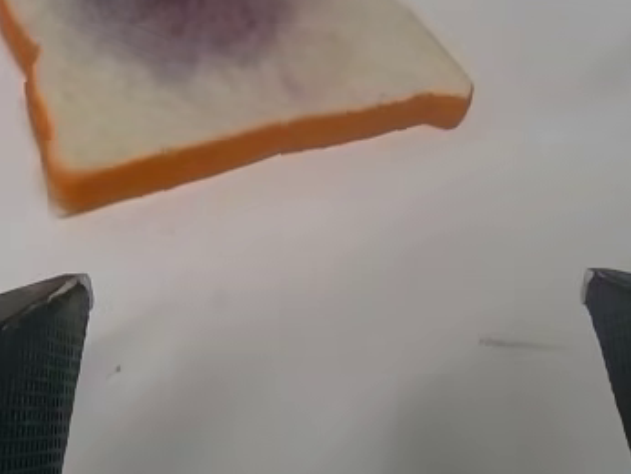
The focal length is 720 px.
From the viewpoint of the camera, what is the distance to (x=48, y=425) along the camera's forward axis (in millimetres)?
85

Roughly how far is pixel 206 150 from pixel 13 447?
0.325 feet

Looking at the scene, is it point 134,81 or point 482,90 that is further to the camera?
point 482,90

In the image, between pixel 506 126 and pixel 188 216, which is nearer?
pixel 188 216

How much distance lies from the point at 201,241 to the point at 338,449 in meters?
0.053

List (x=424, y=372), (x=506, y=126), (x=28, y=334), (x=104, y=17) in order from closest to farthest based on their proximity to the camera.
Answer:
(x=28, y=334)
(x=424, y=372)
(x=104, y=17)
(x=506, y=126)

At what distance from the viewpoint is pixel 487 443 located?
0.483 feet

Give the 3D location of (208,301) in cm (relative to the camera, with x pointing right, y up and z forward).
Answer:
(-2.3, -1.4, 15.1)

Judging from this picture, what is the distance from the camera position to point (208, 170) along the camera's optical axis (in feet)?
0.551

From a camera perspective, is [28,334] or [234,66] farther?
[234,66]

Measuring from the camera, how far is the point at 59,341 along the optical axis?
90mm

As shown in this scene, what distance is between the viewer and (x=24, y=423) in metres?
0.077

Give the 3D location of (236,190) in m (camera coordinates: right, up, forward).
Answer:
(-0.019, 0.011, 0.169)

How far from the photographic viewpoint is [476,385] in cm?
15.4

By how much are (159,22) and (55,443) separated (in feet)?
0.394

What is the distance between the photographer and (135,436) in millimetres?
132

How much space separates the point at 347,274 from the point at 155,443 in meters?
0.056

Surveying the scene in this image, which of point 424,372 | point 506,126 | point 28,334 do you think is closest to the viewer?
point 28,334

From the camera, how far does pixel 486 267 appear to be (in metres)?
0.173

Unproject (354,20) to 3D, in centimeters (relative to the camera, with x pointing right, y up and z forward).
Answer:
(1.0, 5.8, 19.6)

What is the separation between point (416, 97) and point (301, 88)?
0.031 metres

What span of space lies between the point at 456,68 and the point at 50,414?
0.484 ft

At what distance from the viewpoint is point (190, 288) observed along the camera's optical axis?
5.99 inches
